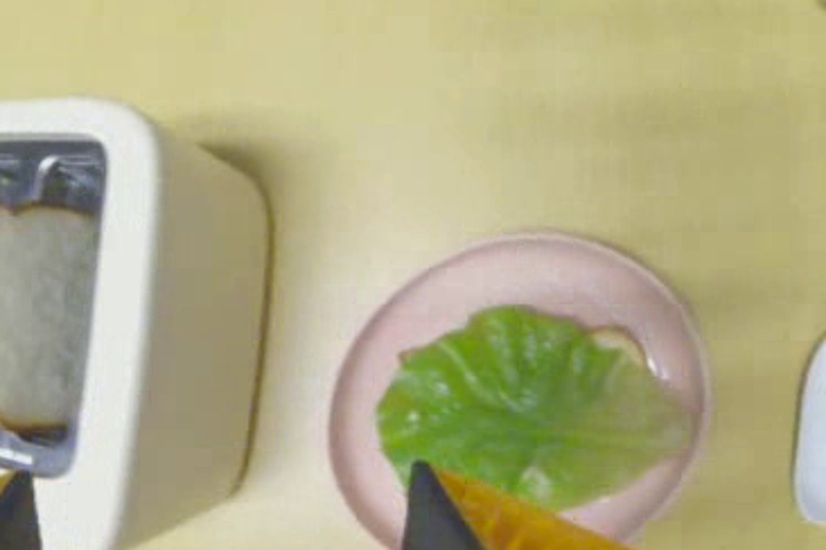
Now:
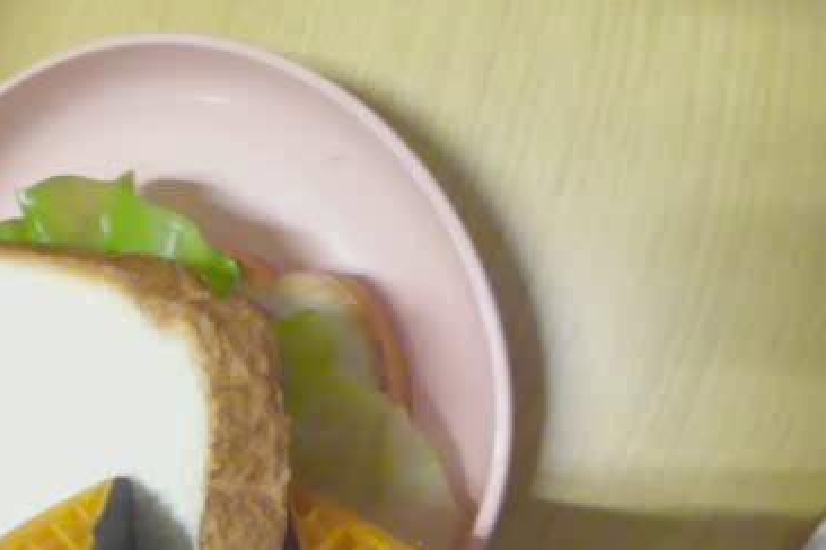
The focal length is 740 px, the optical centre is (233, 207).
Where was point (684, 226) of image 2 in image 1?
[737, 275]
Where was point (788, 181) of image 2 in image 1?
[771, 249]
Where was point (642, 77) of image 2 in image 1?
[710, 216]
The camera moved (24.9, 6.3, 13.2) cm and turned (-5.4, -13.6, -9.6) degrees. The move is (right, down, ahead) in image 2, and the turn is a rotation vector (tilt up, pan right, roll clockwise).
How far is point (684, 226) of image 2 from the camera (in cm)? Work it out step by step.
Match in image 1: (737, 275)
Lens distortion: too large to triangulate
Estimated depth: about 14.8 cm
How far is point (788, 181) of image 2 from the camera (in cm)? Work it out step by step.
Match in image 1: (771, 249)
Lens distortion: too large to triangulate
Estimated depth: about 13.6 cm
